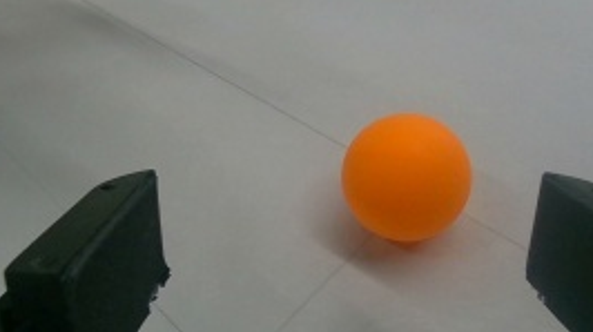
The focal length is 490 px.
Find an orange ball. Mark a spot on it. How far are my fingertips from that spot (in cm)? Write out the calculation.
Where the fingertips would meet: at (338, 203), depth ≈ 11.2 cm
Orange ball: at (406, 166), depth ≈ 13.7 cm
Forward = object depth - fingertip depth = 13.7 - 11.2 = 2.5 cm
Right of the fingertips ≈ 2.1 cm
Down from the fingertips ≈ -0.9 cm
Total distance = sqrt(forward^2 + right^2 + down^2) = sqrt(2.5^2 + 2.1^2 + (-0.9)^2) = 3.4 cm
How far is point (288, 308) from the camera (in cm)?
15.0
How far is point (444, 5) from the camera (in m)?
0.26
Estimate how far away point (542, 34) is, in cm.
23.6
